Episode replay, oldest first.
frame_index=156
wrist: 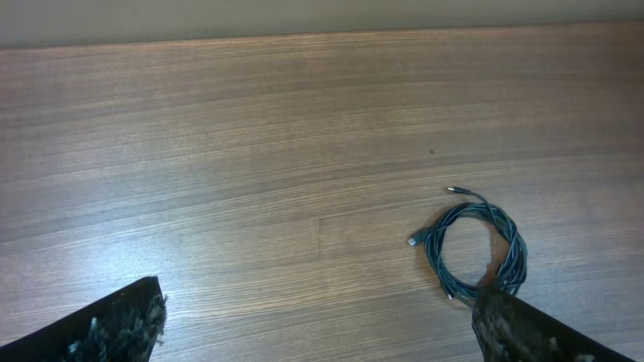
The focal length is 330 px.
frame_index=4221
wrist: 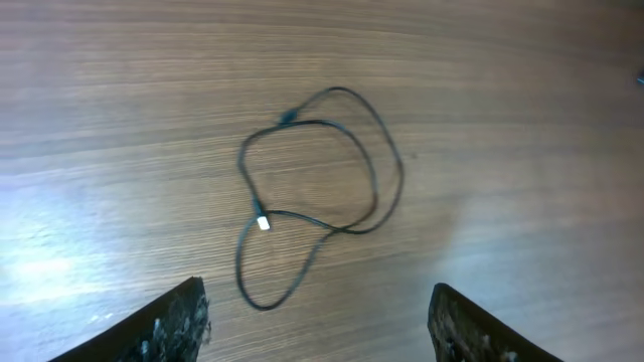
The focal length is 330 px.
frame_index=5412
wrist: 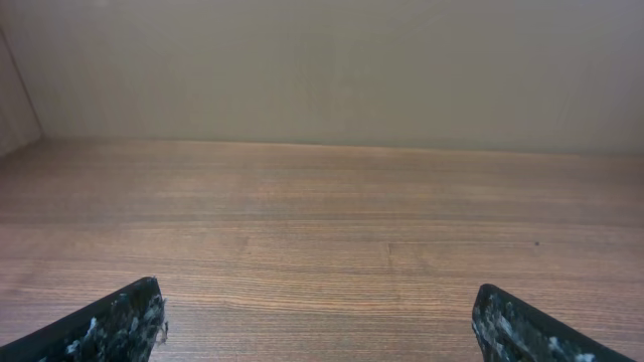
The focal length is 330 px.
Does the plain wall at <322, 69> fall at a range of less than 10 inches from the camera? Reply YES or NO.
NO
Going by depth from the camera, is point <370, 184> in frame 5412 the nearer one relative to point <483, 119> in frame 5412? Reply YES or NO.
YES
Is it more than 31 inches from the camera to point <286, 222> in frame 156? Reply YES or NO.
NO
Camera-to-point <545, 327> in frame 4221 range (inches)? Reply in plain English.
The scene depth at point <545, 327> in frame 4221 is 15.1 inches.
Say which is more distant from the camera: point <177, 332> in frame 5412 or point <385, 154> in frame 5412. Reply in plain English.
Between point <177, 332> in frame 5412 and point <385, 154> in frame 5412, the object deeper in the scene is point <385, 154> in frame 5412.
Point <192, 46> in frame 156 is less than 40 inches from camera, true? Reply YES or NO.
YES
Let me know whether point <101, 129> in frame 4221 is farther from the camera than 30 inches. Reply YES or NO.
NO
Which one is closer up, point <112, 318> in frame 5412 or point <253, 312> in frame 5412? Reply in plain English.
For point <112, 318> in frame 5412 versus point <253, 312> in frame 5412, closer to the camera is point <112, 318> in frame 5412.
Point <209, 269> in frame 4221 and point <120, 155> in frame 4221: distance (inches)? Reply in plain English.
The straight-line distance between point <209, 269> in frame 4221 and point <120, 155> in frame 4221 is 5.4 inches.
